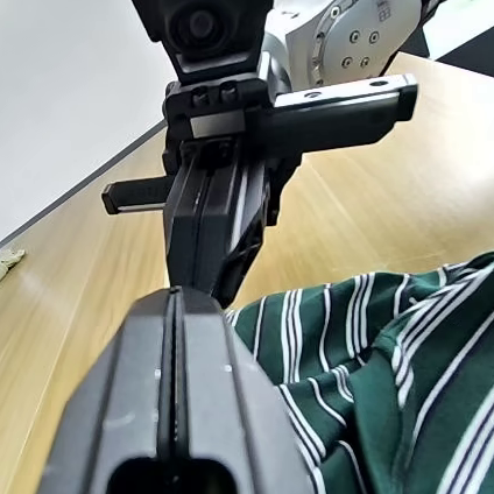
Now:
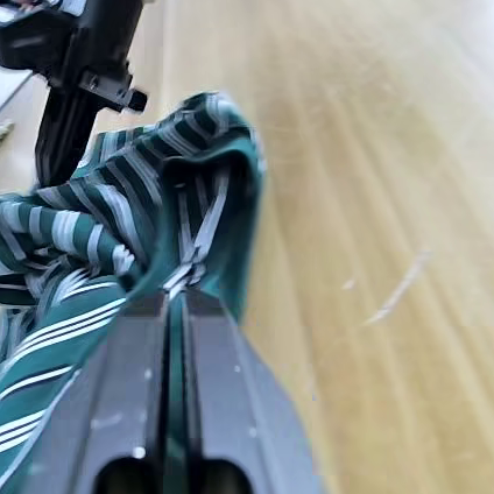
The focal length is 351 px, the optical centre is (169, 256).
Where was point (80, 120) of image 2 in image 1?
moved
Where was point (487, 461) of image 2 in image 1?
out of view
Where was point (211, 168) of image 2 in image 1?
hidden
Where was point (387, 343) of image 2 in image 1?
out of view
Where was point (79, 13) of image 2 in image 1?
moved
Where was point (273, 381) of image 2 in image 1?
on the gripper
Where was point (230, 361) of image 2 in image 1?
on the gripper
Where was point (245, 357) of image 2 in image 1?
on the gripper
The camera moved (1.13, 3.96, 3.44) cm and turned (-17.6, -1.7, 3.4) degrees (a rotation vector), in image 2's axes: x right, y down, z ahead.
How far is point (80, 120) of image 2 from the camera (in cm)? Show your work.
Same point in image 1: it moved, so can't triangulate
Depth ≈ 24.7 cm
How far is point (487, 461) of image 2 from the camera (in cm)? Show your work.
Same point in image 1: out of view, so can't triangulate
Depth ≈ 8.2 cm
